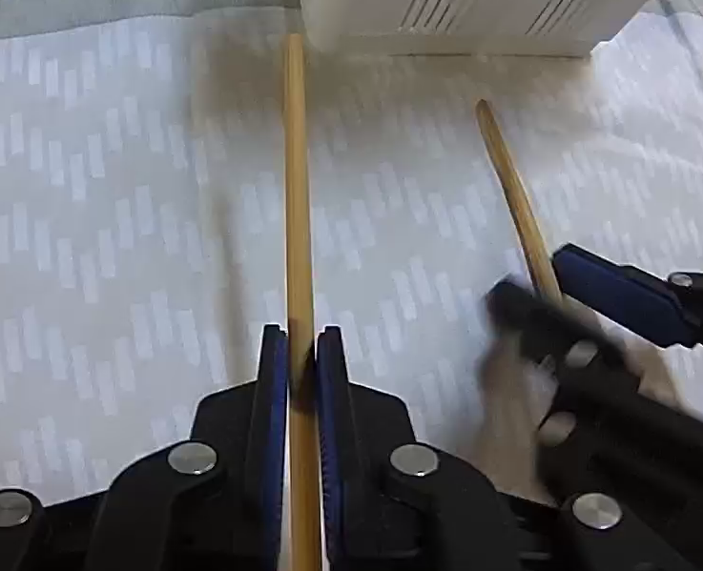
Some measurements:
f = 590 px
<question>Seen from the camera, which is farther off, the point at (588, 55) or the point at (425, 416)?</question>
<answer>point at (588, 55)</answer>
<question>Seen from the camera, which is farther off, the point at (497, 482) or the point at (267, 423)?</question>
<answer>point at (497, 482)</answer>
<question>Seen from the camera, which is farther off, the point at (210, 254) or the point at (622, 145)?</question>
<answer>point at (622, 145)</answer>
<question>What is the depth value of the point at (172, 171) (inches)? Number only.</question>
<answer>7.1</answer>
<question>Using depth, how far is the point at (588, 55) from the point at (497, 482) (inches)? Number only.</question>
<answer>7.2</answer>
